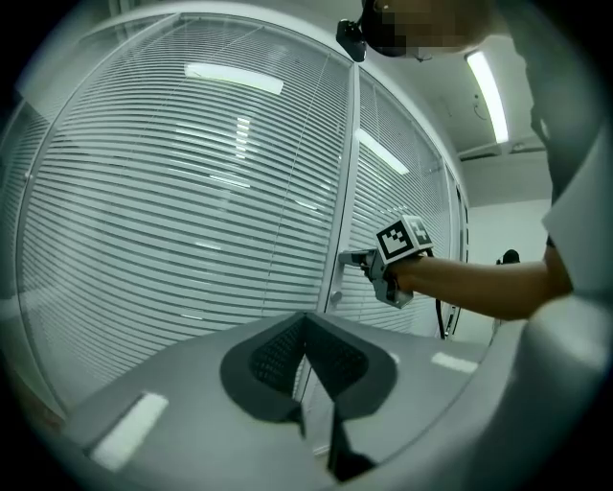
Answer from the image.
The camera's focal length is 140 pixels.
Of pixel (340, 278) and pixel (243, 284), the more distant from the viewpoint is pixel (340, 278).
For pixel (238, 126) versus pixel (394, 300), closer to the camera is pixel (394, 300).
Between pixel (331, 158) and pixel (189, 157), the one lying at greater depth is pixel (331, 158).
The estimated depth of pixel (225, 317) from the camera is 28.2 centimetres.
